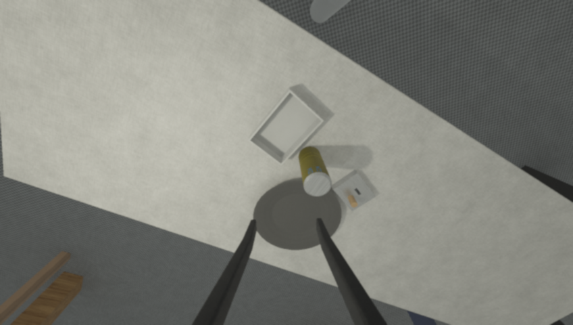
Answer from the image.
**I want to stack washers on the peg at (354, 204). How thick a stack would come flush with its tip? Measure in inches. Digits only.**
1.2

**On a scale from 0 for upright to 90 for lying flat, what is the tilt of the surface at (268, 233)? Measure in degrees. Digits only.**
69

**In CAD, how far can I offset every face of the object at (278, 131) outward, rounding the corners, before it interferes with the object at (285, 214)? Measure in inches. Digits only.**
2.2

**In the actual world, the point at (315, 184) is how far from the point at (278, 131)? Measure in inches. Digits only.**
6.3

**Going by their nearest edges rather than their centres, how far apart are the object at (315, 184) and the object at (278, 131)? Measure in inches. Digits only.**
0.8

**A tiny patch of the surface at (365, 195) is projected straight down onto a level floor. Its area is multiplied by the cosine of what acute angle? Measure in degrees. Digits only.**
0

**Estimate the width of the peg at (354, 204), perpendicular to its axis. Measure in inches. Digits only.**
0.6

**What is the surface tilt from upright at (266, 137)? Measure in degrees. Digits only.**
90

